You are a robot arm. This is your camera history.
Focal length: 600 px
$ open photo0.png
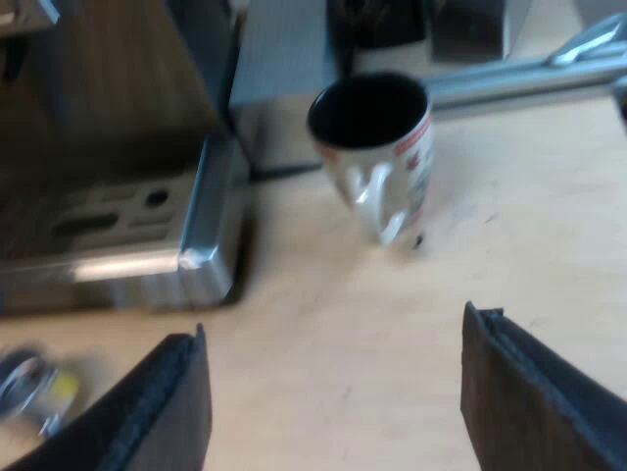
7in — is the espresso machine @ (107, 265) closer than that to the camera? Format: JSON {"estimate": false}
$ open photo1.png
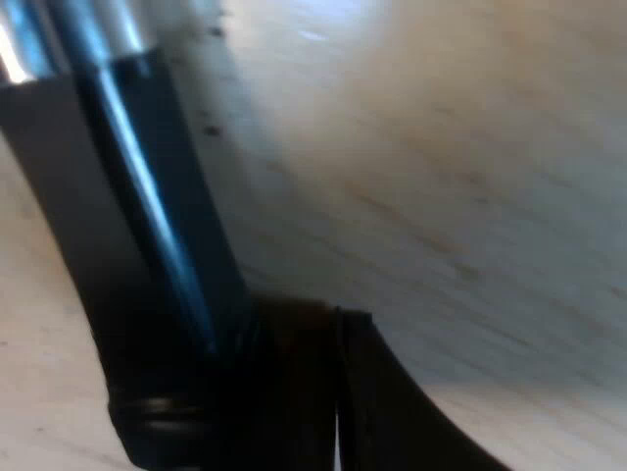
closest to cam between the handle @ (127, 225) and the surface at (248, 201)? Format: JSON {"estimate": "handle @ (127, 225)"}
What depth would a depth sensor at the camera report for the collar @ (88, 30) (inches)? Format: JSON {"estimate_in": 3.0}
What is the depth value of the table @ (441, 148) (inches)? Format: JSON {"estimate_in": 3.8}
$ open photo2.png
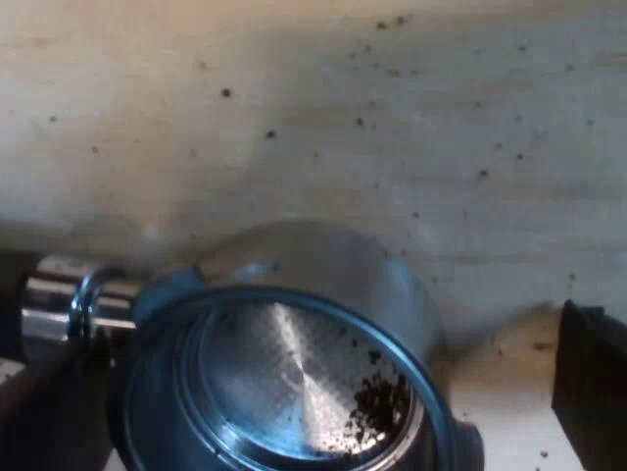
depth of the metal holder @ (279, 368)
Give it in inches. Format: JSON {"estimate_in": 4.6}
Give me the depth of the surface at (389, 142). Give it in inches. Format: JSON {"estimate_in": 4.4}
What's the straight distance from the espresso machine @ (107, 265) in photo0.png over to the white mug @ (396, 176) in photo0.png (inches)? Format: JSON {"estimate_in": 8.3}
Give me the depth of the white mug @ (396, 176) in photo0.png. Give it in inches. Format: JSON {"estimate_in": 15.6}
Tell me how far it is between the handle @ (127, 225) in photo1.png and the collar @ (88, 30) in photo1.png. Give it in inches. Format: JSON {"estimate_in": 1.0}
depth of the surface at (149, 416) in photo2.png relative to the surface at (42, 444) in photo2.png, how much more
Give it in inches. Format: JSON {"estimate_in": 0.9}
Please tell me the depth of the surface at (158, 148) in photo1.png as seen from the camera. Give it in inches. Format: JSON {"estimate_in": 3.4}
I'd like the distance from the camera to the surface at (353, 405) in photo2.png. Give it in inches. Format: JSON {"estimate_in": 4.6}
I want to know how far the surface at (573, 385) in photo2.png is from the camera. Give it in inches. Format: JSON {"estimate_in": 4.1}
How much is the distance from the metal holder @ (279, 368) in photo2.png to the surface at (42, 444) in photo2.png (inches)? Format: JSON {"estimate_in": 1.8}
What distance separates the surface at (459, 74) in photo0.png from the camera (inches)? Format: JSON {"estimate_in": 20.4}
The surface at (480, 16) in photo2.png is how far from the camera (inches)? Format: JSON {"estimate_in": 4.0}
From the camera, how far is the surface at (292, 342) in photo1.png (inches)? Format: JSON {"estimate_in": 4.8}
